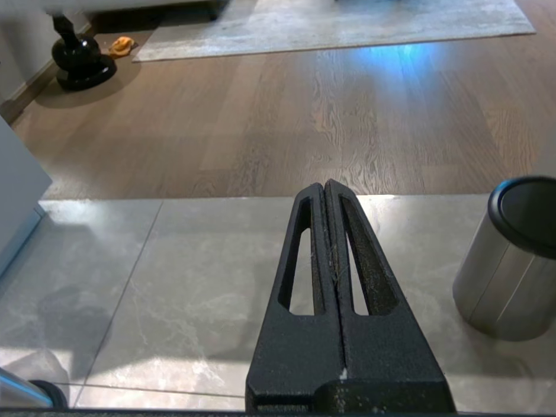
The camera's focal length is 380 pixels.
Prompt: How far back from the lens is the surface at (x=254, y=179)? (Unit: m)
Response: Approximately 1.254 meters

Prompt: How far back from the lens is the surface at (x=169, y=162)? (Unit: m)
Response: Approximately 1.375 meters

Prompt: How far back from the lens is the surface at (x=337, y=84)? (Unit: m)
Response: Approximately 1.553 meters

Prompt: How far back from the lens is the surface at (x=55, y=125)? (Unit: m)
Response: Approximately 1.645 meters

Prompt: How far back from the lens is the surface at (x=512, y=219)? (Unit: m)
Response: Approximately 0.664 meters

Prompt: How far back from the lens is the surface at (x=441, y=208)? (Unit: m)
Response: Approximately 1.055 meters

